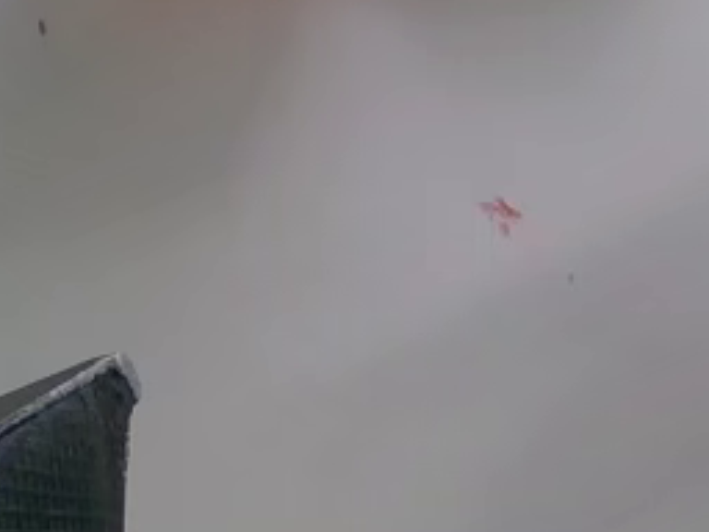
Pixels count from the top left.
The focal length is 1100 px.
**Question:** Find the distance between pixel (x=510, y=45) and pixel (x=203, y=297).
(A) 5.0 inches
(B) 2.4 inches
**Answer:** (A) 5.0 inches

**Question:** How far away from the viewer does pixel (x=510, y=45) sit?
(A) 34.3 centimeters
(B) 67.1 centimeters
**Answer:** (A) 34.3 centimeters

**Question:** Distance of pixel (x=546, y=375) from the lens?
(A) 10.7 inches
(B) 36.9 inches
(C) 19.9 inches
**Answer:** (A) 10.7 inches

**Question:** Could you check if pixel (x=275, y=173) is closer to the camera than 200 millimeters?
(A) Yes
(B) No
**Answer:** (B) No

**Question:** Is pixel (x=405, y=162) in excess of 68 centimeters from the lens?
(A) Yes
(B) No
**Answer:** (B) No

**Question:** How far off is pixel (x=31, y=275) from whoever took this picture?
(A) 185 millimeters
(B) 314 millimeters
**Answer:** (B) 314 millimeters

